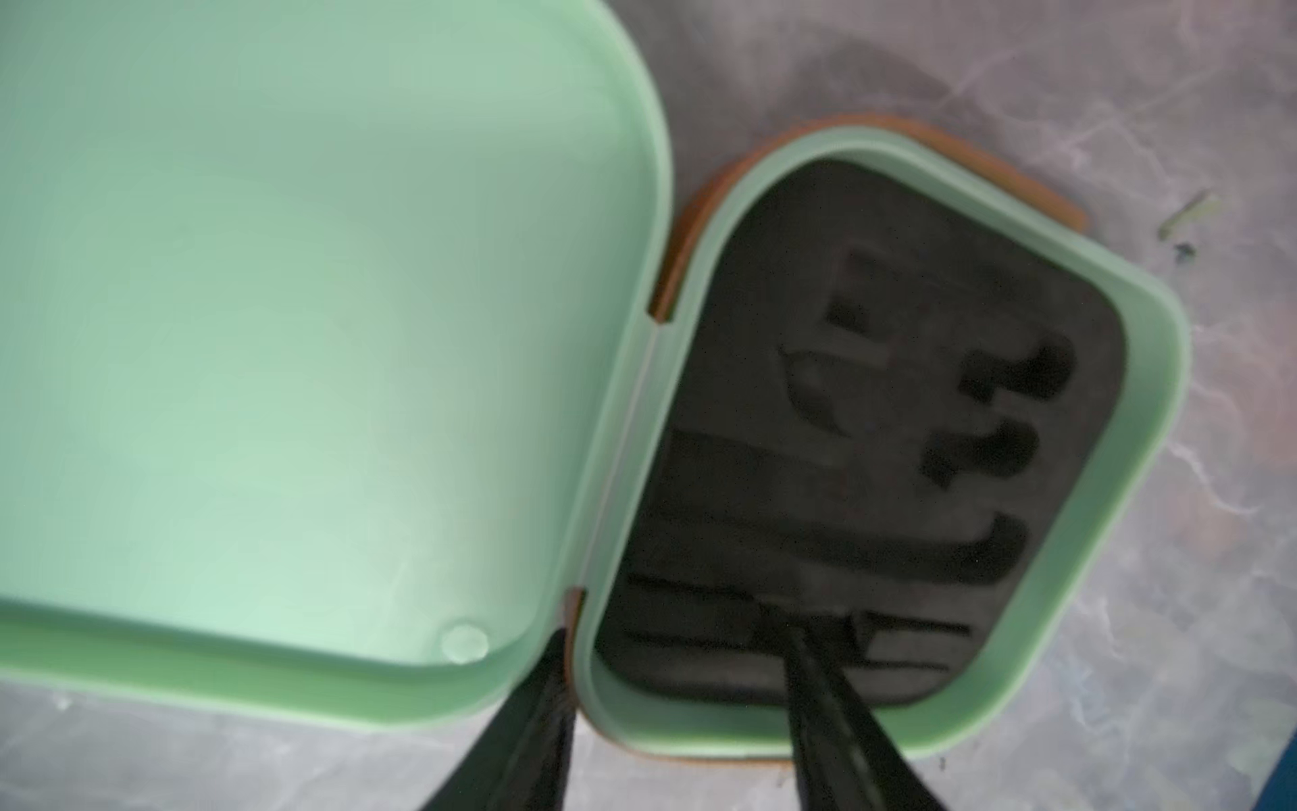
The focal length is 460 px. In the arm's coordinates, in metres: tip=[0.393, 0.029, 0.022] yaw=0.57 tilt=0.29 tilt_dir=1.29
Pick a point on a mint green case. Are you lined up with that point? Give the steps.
Mint green case: at (281, 316)
Spot straight below the gripper: (657, 660)
Error right in the picture ≈ -0.059 m
Error up in the picture ≈ 0.067 m
Picture right, in the arm's axes = (cos(yaw), sin(yaw)) = (cos(0.57), sin(0.57)) = (0.842, 0.540)
Picture up, in the arm's axes = (-sin(yaw), cos(yaw)) = (-0.540, 0.842)
Move = error right × picture right + error up × picture up = -0.059 × (0.842, 0.540) + 0.067 × (-0.540, 0.842) = (-0.086, 0.025) m
New position = tip + move = (0.393, 0.029) + (-0.086, 0.025) = (0.307, 0.054) m
Distance to move = √((-0.086)² + 0.025²) = 0.090 m
Lined up (within 0.02 m)? 0.090 ≥ 0.02, so no
